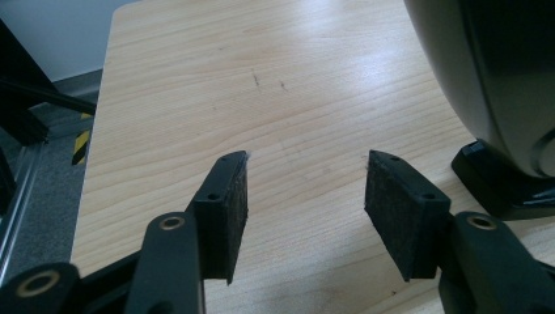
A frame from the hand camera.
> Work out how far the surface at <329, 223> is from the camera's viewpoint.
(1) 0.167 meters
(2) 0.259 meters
(1) 0.167 meters
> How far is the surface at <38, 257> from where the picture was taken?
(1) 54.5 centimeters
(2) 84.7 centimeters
(2) 84.7 centimeters
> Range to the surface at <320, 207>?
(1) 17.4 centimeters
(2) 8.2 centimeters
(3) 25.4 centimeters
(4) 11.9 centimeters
(1) 17.4 centimeters
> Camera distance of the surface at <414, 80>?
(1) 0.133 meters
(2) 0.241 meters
(2) 0.241 meters
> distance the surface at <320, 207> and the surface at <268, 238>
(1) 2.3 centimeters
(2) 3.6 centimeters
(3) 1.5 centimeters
(2) 3.6 centimeters
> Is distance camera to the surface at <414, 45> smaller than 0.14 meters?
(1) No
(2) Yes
(1) No
